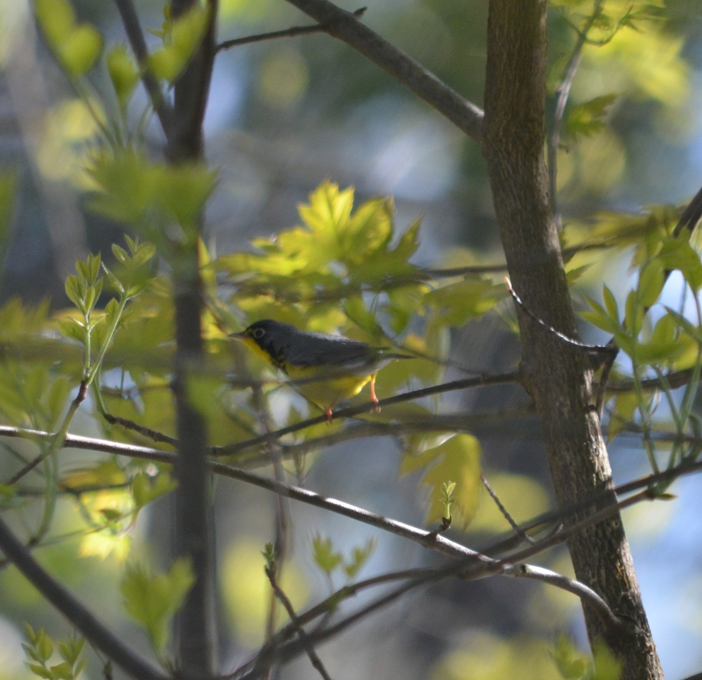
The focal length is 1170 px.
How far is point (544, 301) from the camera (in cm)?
88.0
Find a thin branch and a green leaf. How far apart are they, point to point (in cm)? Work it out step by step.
Thin branch: pixel (368, 407), depth ≈ 85.8 cm
Green leaf: pixel (157, 598), depth ≈ 64.8 cm
Offset across the image ≈ 15.3 cm
Depth offset = 85.8 - 64.8 = 21.0 cm
Distance = √(offset across the image² + depth offset²) = √(15.3² + 21.0²) = 26.0 cm
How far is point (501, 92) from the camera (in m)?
0.880
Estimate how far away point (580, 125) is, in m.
0.921
